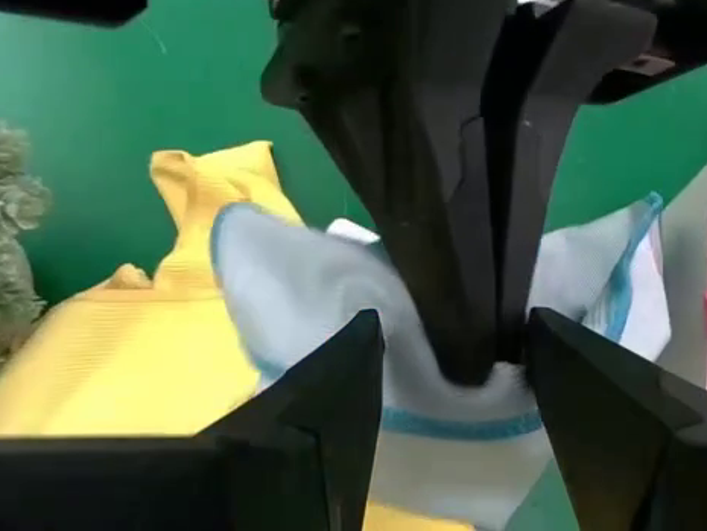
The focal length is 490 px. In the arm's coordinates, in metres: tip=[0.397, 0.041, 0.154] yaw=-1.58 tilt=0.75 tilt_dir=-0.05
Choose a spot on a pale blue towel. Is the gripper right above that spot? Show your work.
Pale blue towel: at (431, 402)
Spot straight below the gripper: (453, 340)
Offset right in the image ~ -0.004 m
Offset up in the image ~ -0.012 m
Image right, in the arm's axes = (cos(yaw), sin(yaw)) = (cos(-1.58), sin(-1.58)) = (-0.009, -1.000)
Image up, in the arm's axes = (-sin(yaw), cos(yaw)) = (1.000, -0.009)
Move = offset right * image right + offset up * image up = -0.004 * (-0.009, -1.000) + (-0.012) * (1.000, -0.009) = (-0.012, 0.004) m
Target = tip + move = (0.397, 0.041) + (-0.012, 0.004) = (0.385, 0.045) m
Distance to move = sqrt((-0.012)**2 + 0.004**2) = 0.013 m
Lined up (within 0.02 m)? 0.013 < 0.02, so yes
